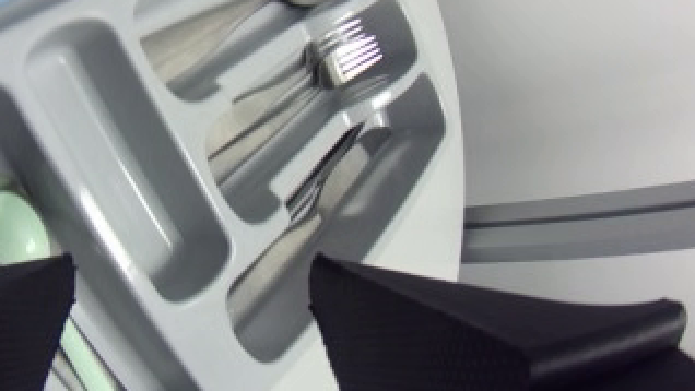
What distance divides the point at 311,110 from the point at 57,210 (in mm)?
196

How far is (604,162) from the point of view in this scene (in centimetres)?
71.0

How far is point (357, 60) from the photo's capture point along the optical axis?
1.204ft

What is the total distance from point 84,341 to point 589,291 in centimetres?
90.2

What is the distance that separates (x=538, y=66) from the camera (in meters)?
0.660

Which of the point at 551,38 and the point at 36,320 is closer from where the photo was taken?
the point at 36,320

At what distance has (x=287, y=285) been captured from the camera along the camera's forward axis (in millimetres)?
286

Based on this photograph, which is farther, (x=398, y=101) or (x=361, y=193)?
(x=398, y=101)

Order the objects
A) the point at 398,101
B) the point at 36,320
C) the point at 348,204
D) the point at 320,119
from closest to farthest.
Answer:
the point at 36,320
the point at 320,119
the point at 348,204
the point at 398,101

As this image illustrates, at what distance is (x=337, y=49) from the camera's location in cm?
35.1

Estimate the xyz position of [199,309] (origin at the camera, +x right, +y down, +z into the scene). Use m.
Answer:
(-0.061, 0.050, 0.203)

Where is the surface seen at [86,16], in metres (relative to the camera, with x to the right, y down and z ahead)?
(-0.097, -0.068, 0.161)

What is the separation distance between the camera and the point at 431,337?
7.6 centimetres

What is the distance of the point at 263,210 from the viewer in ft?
0.788

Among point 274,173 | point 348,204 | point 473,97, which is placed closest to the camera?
point 274,173

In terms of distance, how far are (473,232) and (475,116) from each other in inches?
9.77

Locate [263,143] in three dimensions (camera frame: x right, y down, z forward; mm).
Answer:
(-50, -31, 293)

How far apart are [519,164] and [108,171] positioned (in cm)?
70.4

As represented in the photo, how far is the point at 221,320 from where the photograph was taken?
212 mm

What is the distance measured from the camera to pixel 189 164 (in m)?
0.199

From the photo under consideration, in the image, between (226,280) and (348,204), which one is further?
(348,204)

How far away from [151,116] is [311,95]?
0.161m

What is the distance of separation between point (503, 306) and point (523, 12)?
63.8 centimetres
